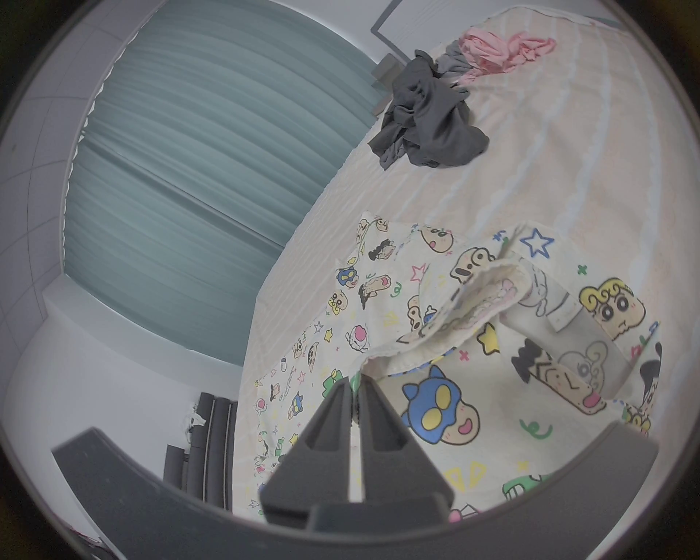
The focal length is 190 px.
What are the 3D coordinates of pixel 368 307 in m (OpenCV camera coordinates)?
(0.025, 0.036, 0.252)

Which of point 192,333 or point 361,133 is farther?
point 192,333

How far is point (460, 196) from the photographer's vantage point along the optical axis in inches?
8.43

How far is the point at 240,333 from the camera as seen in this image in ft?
6.097

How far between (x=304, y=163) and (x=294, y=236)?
0.604m

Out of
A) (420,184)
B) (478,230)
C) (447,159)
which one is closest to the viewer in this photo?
(478,230)

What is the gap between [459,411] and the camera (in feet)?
0.334

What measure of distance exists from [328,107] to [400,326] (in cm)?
159.2

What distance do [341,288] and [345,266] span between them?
53 millimetres

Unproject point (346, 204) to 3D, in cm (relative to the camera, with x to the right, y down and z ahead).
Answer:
(-0.9, -24.2, 57.9)

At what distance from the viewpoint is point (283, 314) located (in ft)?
1.934

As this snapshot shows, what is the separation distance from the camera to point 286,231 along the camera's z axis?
4.754 feet

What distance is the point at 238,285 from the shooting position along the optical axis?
1.569 meters

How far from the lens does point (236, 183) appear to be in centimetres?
115.9

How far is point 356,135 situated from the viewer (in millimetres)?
1238

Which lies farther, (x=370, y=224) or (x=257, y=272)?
(x=257, y=272)

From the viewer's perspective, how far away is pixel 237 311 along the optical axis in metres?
1.704

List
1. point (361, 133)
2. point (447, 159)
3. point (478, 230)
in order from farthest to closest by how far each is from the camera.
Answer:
point (361, 133), point (447, 159), point (478, 230)

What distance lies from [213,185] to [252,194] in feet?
1.022

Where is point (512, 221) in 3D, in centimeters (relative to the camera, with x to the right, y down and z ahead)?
(16.0, -5.8, 14.6)

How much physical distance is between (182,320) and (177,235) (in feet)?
3.019

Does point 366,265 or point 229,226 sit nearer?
point 366,265

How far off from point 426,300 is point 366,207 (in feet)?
1.097
